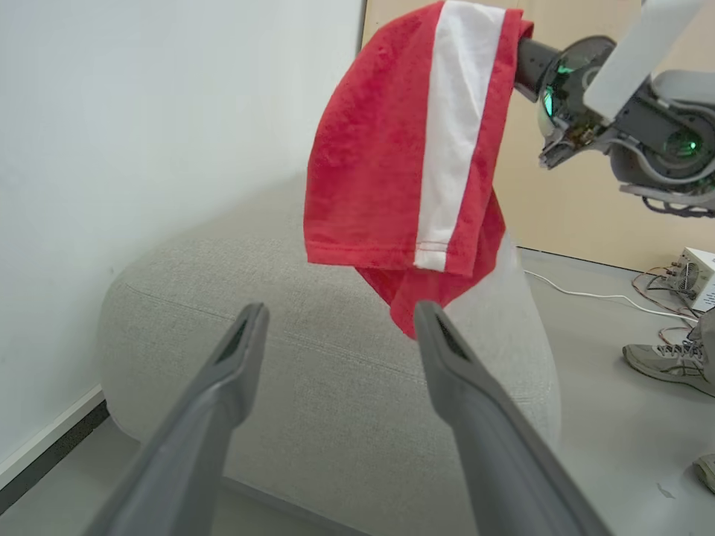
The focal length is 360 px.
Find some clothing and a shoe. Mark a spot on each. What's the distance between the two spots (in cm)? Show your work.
Clothing: pixel (402, 211), depth ≈ 23.7 cm
Shoe: pixel (670, 362), depth ≈ 88.2 cm
Offset across the image ≈ 84.7 cm
Depth offset = 88.2 − 23.7 = 64.5 cm
Total distance = √(offset across the image² + depth offset²) = √(84.7² + 64.5²) = 106.5 cm
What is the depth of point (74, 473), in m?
0.542
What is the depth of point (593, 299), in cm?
125.6
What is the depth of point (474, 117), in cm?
21.0
